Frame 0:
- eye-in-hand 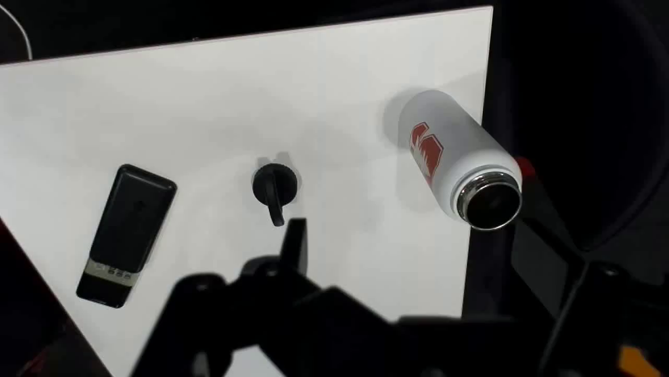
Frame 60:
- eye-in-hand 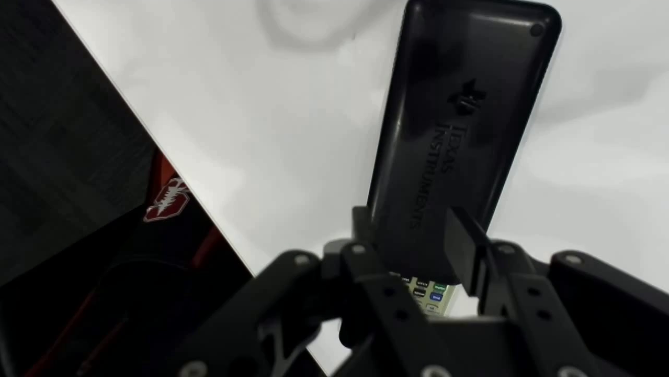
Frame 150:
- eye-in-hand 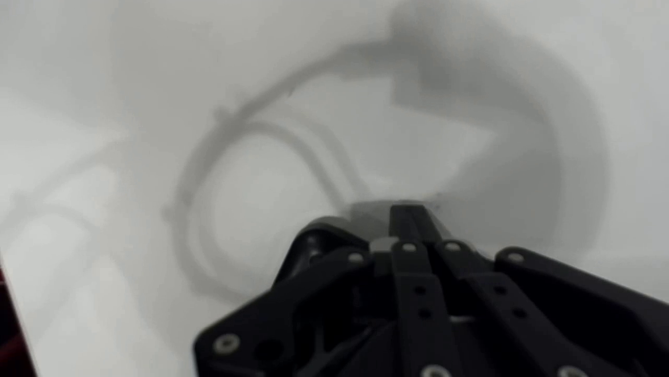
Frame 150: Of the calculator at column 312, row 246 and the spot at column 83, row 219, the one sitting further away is the spot at column 83, row 219.
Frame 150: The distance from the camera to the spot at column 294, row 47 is 0.167 metres.
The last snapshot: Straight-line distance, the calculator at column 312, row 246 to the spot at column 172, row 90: 0.095 metres.
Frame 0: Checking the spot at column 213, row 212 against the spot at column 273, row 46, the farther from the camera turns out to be the spot at column 213, row 212.
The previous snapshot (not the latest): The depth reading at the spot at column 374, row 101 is 0.251 metres.
